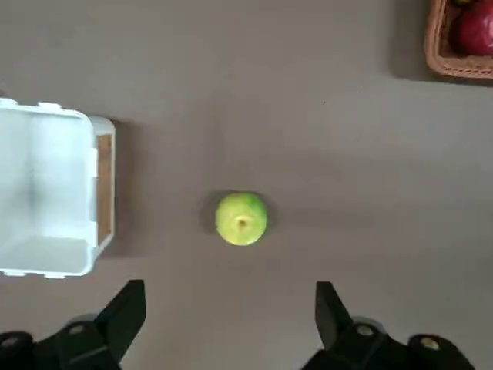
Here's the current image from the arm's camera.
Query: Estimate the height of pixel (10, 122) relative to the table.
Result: about 3.9 cm
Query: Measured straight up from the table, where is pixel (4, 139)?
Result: about 4.7 cm
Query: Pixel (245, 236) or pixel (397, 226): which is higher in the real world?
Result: pixel (245, 236)
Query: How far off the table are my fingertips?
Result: about 34.4 cm
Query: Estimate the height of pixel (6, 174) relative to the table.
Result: about 4.5 cm
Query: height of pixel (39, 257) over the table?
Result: about 6.5 cm
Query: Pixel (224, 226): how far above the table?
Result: about 5.8 cm
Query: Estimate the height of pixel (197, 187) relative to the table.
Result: about 0.0 cm
